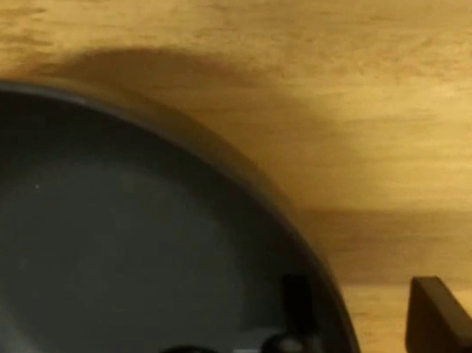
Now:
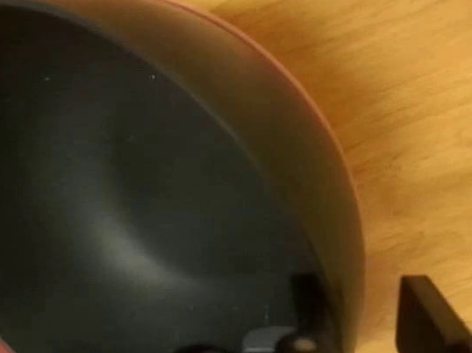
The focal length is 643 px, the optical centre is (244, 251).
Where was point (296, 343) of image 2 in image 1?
on the gripper
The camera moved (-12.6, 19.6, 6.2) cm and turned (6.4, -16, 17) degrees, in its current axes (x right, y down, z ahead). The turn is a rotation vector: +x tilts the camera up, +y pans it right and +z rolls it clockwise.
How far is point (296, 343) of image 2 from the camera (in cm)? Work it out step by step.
In image 1: it moves with the camera, so can't triangulate
Estimated depth ≈ 12.8 cm
